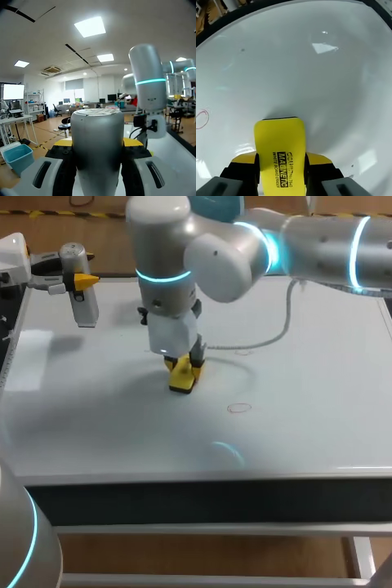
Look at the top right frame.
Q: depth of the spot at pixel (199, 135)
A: The camera's distance to the spot at pixel (199, 135) comes out to 11.5 cm.
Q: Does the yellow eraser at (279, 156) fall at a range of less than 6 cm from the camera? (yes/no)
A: no
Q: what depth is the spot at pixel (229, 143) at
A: The spot at pixel (229, 143) sits 11.6 cm from the camera.
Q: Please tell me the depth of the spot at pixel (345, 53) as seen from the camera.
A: The spot at pixel (345, 53) sits 13.8 cm from the camera.
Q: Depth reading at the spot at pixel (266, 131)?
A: Seen from the camera, the spot at pixel (266, 131) lies at a depth of 8.7 cm.
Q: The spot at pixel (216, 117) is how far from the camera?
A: The z-distance from the camera to the spot at pixel (216, 117) is 12.1 cm.
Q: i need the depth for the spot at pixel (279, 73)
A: Looking through the camera, the spot at pixel (279, 73) is about 13.1 cm away.
